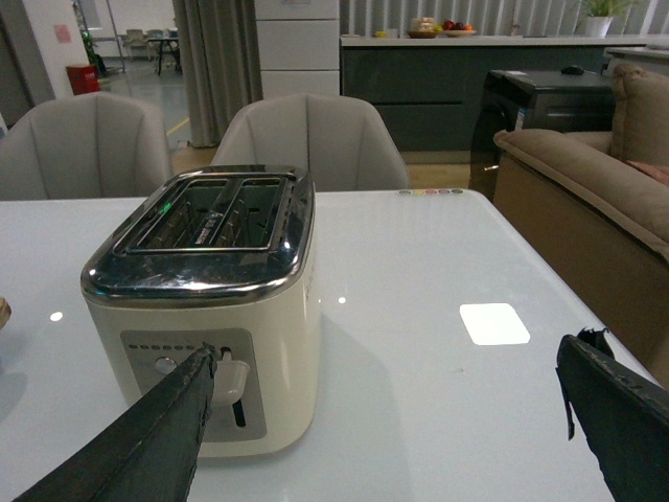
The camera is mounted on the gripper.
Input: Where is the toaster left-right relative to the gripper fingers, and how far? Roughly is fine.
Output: left 91 millimeters
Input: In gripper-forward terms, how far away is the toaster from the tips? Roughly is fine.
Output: 159 millimeters
